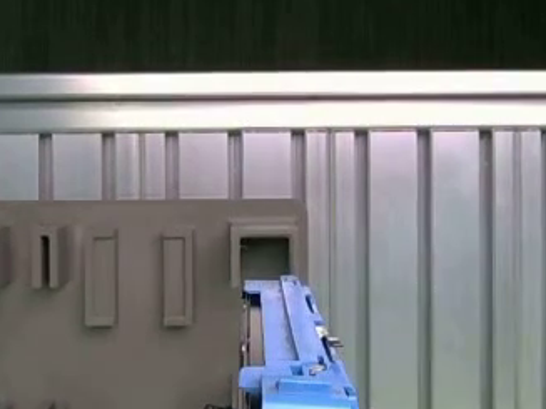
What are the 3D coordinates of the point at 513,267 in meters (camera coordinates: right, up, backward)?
(0.153, -0.040, -0.428)

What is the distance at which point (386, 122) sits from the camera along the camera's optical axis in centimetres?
41.7

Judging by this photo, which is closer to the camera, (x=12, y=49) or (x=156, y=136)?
(x=156, y=136)

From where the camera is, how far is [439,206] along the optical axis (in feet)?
1.389

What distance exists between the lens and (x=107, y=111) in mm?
407

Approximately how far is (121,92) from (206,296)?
0.449ft

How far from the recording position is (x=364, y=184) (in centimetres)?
42.2

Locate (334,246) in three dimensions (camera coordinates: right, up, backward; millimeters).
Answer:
(39, -26, -422)

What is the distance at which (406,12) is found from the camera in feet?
3.975

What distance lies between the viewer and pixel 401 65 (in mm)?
1218

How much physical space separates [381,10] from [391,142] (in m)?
0.862

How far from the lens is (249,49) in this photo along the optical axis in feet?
3.924

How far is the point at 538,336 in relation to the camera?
0.433 m

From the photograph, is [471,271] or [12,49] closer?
[471,271]

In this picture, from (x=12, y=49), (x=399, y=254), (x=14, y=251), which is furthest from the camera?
(x=12, y=49)

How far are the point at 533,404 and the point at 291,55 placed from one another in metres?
0.875

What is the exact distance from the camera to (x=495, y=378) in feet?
1.422

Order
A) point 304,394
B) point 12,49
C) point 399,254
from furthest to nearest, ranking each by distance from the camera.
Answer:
point 12,49, point 399,254, point 304,394

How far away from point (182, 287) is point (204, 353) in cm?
4.4

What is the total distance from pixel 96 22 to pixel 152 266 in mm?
889

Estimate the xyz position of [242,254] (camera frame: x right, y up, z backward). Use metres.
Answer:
(-0.018, -0.030, -0.402)

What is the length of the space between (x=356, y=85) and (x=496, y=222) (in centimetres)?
12.5

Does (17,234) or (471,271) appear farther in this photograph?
(471,271)
